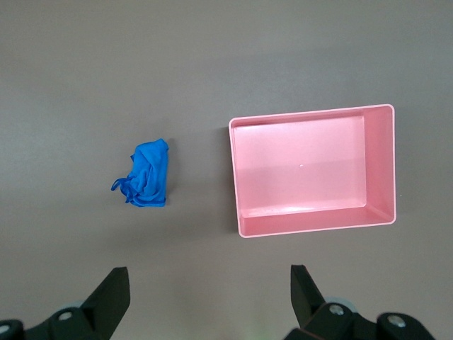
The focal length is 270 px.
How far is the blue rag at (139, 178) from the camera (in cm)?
59.7
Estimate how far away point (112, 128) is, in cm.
62.2
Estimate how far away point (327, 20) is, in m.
0.59
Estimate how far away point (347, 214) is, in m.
0.62
